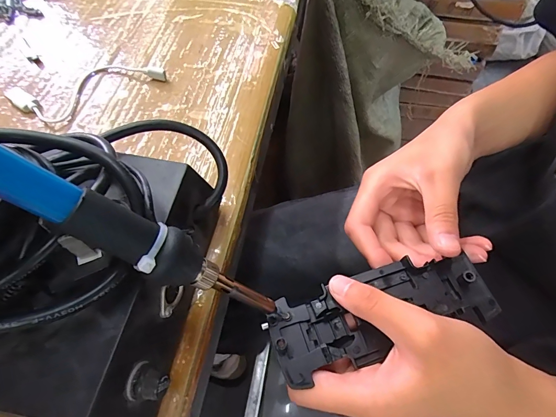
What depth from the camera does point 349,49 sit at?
1.742 feet

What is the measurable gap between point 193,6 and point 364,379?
360mm

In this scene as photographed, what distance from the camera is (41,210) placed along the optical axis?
0.358ft

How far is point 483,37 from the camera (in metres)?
0.858

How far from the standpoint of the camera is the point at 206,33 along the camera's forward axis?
315 millimetres

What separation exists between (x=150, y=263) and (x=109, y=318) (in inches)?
1.41

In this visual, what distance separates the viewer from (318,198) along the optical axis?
48.5 centimetres

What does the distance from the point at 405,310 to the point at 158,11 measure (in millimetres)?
345

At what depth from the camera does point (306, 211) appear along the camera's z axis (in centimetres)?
45.7

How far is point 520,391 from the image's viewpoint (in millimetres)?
159

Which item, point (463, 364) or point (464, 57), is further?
point (464, 57)

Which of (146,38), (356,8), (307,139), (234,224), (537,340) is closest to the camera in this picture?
(234,224)

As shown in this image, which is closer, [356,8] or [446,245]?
[446,245]

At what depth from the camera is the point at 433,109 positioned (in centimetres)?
105.5

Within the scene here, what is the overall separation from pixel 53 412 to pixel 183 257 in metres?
0.071

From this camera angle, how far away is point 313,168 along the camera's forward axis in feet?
2.644

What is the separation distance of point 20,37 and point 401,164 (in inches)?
14.28

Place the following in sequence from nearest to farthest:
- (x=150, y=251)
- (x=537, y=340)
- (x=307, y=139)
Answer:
(x=150, y=251), (x=537, y=340), (x=307, y=139)

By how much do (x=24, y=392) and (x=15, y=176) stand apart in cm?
8.1

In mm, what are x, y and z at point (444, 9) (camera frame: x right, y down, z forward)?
(404, -484, 813)

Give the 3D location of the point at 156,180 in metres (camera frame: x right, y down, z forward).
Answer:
(-0.062, -0.014, 0.171)

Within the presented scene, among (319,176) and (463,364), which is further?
(319,176)

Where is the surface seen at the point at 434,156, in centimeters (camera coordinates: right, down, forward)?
(10.1, -3.3, 21.4)
